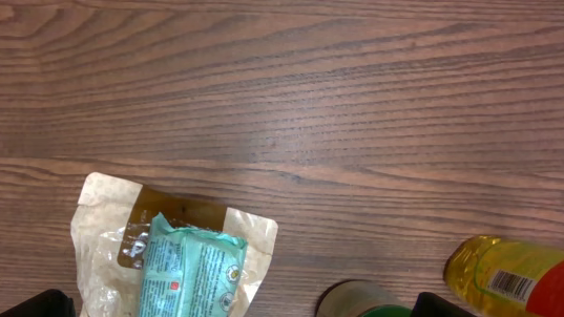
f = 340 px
If a hook dragged the green packet @ (193, 256) horizontally until it reached the nearer side edge of the picture, would it move left or right?
Answer:
left
Which side of the green-lidded jar do I put my fingers on to slide it closer to the gripper, left or right, in the camera view?
Answer:
right
In a frame centered on the green-lidded jar with image x pointing right, is the x coordinate of the green packet @ (193, 256) negative or positive?
Answer:
negative
